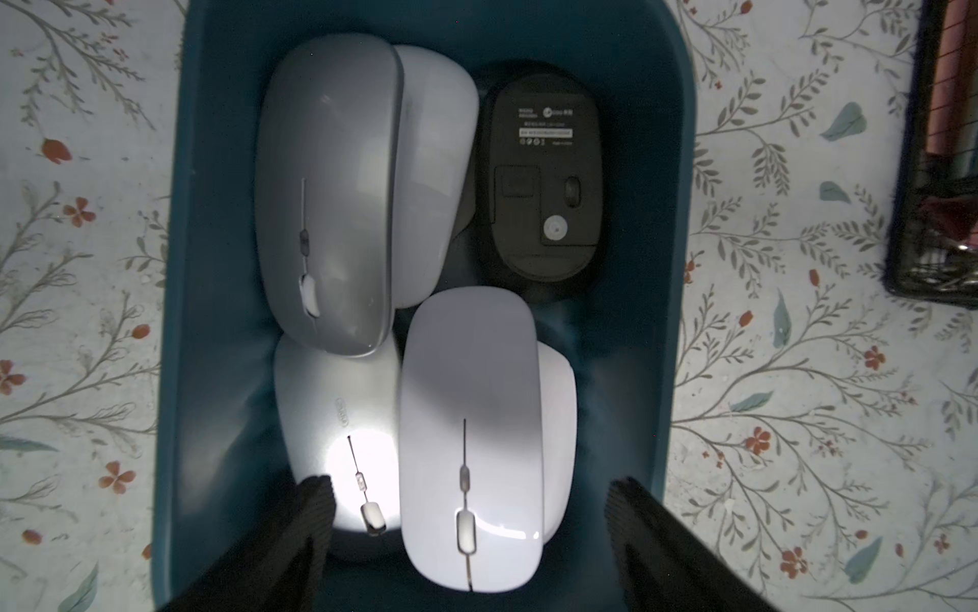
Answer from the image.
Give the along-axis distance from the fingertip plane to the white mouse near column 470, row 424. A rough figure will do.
3 cm.

